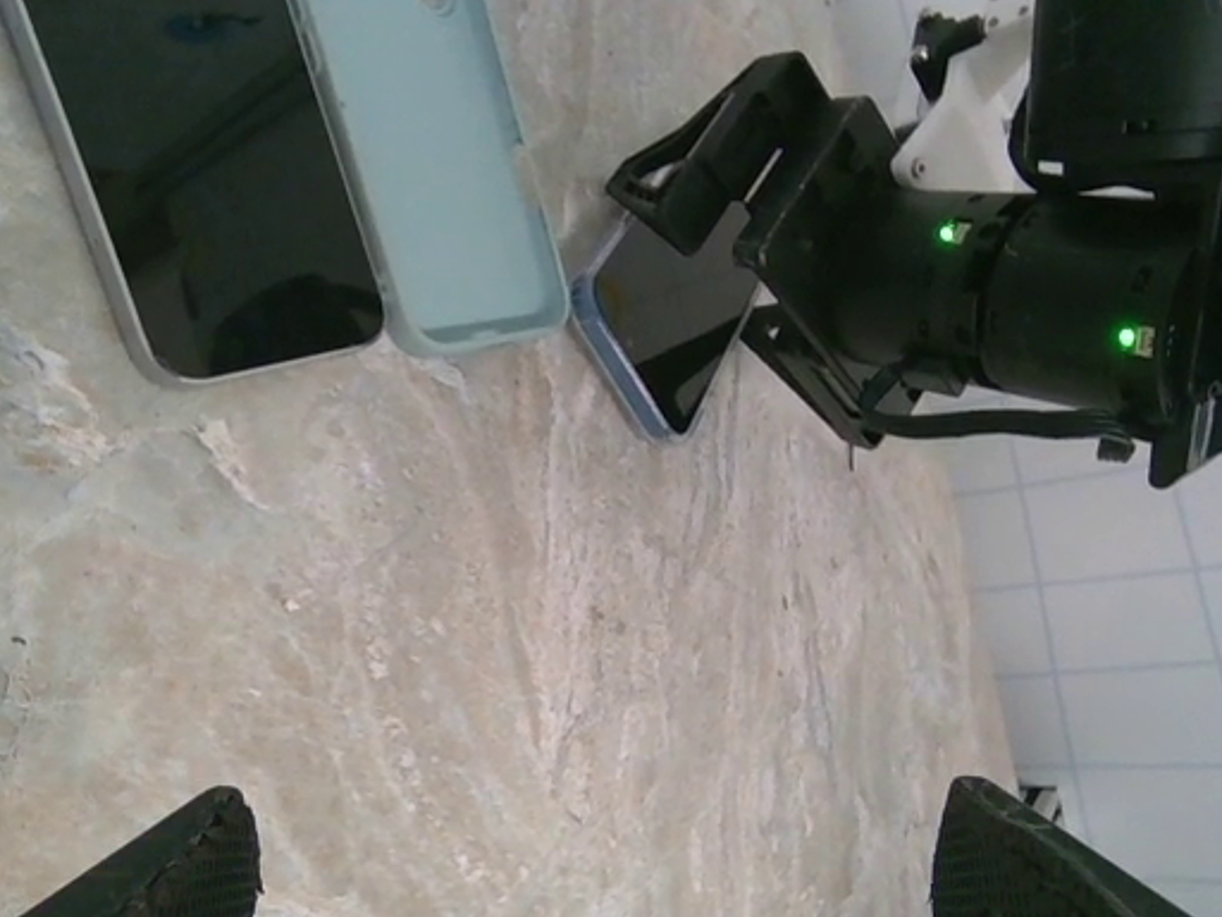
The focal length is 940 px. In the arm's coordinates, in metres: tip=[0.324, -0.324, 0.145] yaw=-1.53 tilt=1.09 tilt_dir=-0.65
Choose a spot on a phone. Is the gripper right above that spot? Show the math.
Phone: pixel (664, 328)
Spot straight below the gripper: (47, 805)
Gap right in the image ≈ 0.184 m
Gap up in the image ≈ 0.165 m
Image right, in the arm's axes = (cos(yaw), sin(yaw)) = (cos(-1.53), sin(-1.53)) = (0.041, -0.999)
Image up, in the arm's axes = (-sin(yaw), cos(yaw)) = (0.999, 0.041)
Move = gap right × image right + gap up × image up = 0.184 × (0.041, -0.999) + 0.165 × (0.999, 0.041) = (0.172, -0.177) m
Goal = tip + move = (0.324, -0.324) + (0.172, -0.177) = (0.496, -0.501) m
Length of the move = √(0.172² + (-0.177)²) = 0.247 m
Lined up (within 0.02 m)? 0.247 ≥ 0.02, so no
